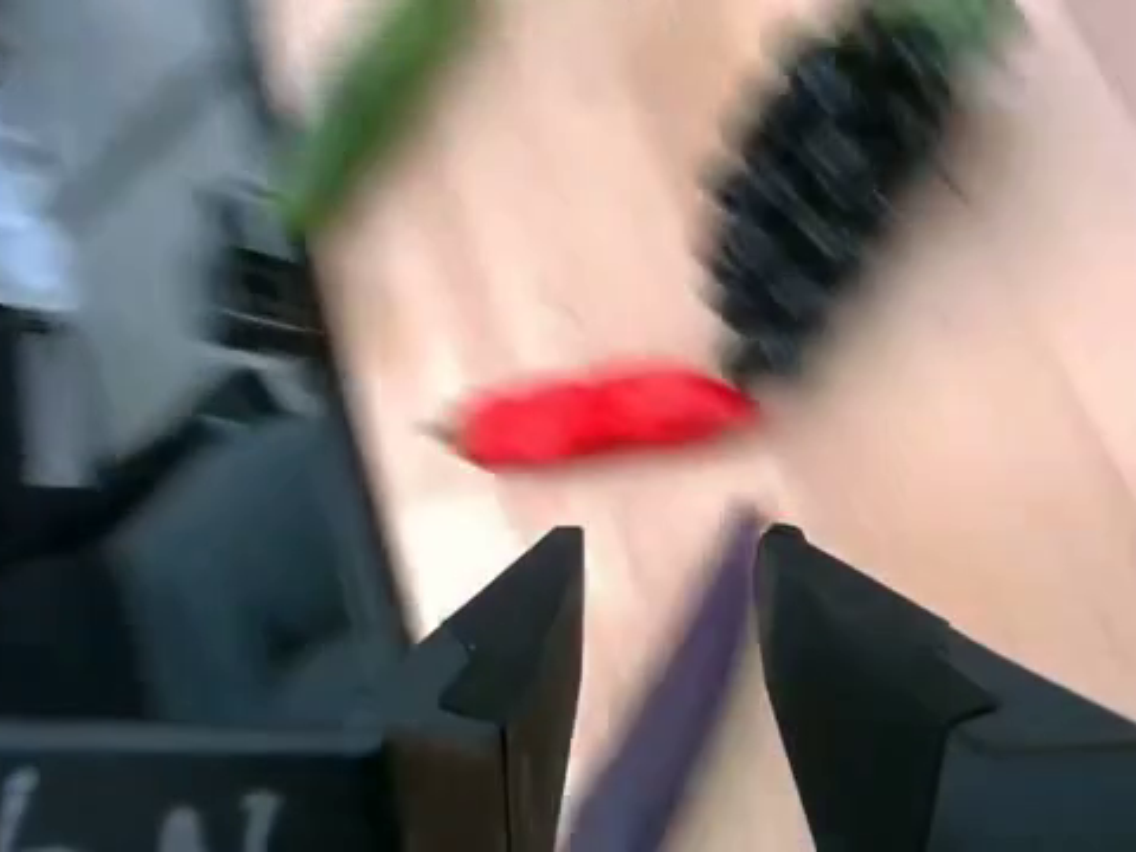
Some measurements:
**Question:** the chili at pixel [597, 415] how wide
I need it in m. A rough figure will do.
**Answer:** approx. 0.04m

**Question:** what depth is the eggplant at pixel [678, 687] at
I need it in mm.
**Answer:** approx. 271mm

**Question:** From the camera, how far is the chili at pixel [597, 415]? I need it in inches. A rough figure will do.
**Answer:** approx. 11in

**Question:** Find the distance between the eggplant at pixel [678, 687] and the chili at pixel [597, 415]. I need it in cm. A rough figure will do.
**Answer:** approx. 10cm

